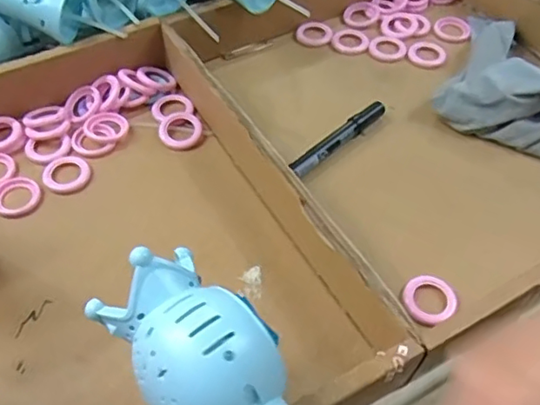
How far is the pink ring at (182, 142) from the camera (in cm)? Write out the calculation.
Opposite edges: (158, 131), (203, 131)
Real span ≈ 4.0 cm
Span in pixels = 203 − 158 = 45 px
Focal length ≈ 580 px
Depth = focal length × real span ÷ span in pixels = 580 × 4.0 ÷ 45 = 51.6 cm
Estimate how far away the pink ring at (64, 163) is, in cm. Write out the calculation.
Opposite edges: (42, 174), (91, 174)
Real span ≈ 4.1 cm
Span in pixels = 91 − 42 = 49 px
Depth = focal length × real span ÷ span in pixels = 580 × 4.1 ÷ 49 = 48.5 cm
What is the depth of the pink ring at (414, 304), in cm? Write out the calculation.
Opposite edges: (401, 300), (458, 300)
Real span ≈ 4.0 cm
Span in pixels = 458 − 401 = 57 px
Depth = focal length × real span ÷ span in pixels = 580 × 4.0 ÷ 57 = 40.7 cm
